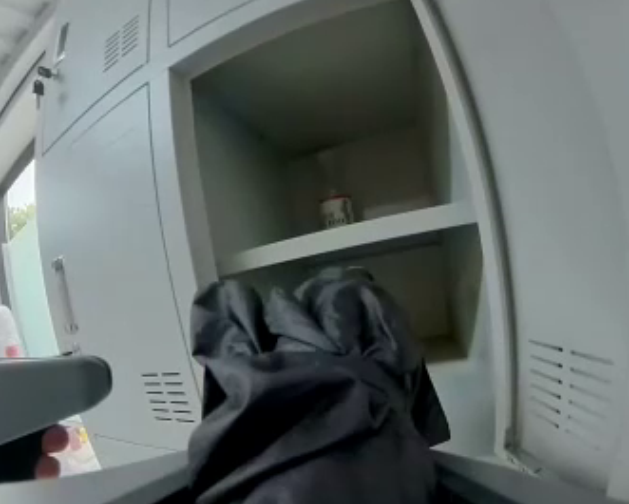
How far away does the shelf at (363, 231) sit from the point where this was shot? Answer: approximately 26.6 cm
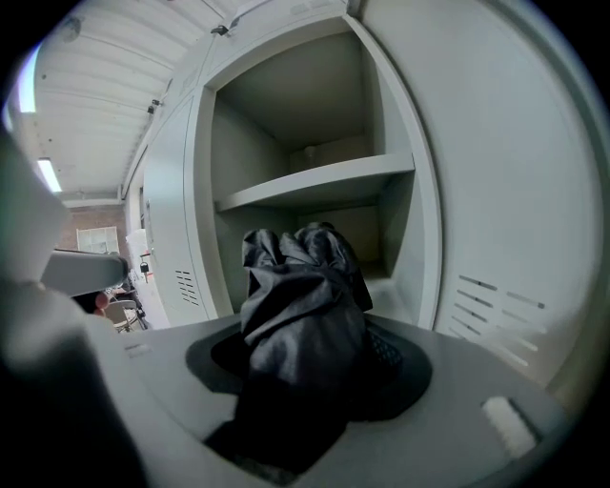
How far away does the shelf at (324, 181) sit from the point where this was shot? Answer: approximately 15.6 cm
